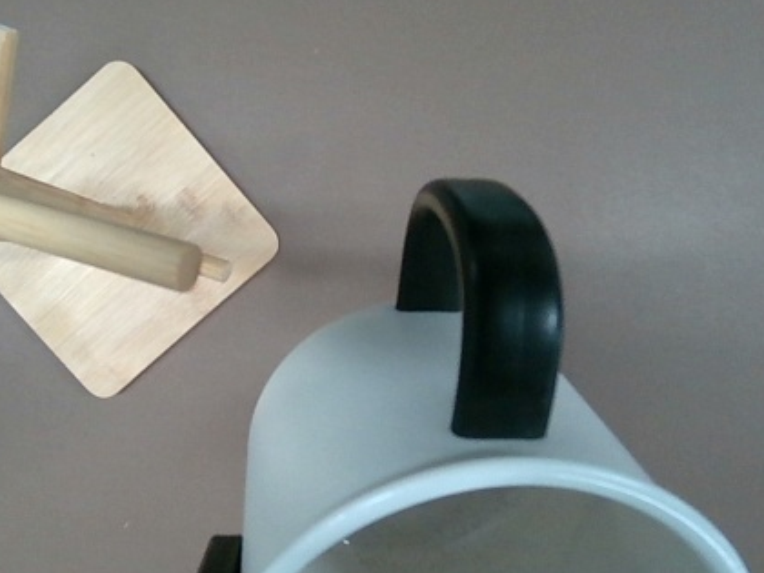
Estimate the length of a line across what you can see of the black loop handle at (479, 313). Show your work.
Actual size ≈ 4.5 cm
Edges: (479, 180), (479, 437)
Size in pixels = 437 - 180 = 257 px
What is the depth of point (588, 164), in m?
0.47
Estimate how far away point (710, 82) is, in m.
0.46
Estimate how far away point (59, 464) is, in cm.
47.4
